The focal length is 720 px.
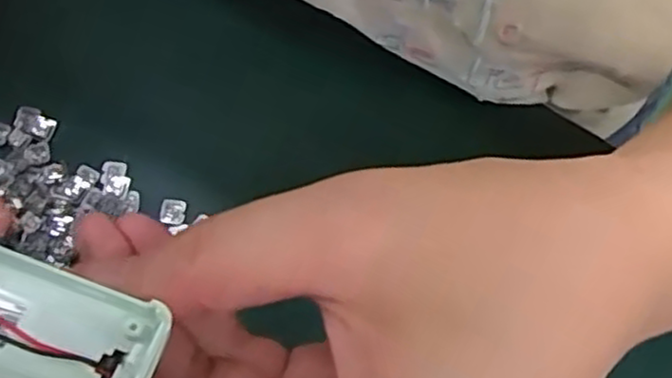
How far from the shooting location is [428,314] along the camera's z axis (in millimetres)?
119

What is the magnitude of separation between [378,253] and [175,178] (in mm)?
222

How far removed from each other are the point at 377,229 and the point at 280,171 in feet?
0.761

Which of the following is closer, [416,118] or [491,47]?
[491,47]

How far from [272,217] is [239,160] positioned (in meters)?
0.218

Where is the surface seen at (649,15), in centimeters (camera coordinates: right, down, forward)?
(8.9, -4.9, 21.5)

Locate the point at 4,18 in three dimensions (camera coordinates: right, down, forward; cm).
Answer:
(-13.6, -7.0, 28.1)

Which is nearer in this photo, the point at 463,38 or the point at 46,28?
the point at 463,38

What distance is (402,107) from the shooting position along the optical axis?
0.370 m

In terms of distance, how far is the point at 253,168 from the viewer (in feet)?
1.153

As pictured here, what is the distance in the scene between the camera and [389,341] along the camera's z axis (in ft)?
0.388

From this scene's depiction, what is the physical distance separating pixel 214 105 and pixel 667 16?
7.80 inches

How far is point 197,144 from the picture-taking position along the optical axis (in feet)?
1.108

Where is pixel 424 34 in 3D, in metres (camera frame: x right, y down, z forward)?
(0.032, -0.057, 0.270)

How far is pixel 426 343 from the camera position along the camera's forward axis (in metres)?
0.117

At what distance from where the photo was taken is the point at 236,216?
137 mm

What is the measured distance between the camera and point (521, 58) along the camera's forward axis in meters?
0.252

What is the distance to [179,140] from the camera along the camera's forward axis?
0.333m

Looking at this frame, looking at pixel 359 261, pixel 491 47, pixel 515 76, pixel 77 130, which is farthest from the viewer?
pixel 77 130

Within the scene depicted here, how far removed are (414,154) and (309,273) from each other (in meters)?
0.249

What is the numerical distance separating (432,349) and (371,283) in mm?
15

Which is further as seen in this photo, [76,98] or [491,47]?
[76,98]

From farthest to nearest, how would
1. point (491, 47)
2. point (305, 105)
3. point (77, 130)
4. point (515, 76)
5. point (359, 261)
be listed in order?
point (305, 105) → point (77, 130) → point (515, 76) → point (491, 47) → point (359, 261)
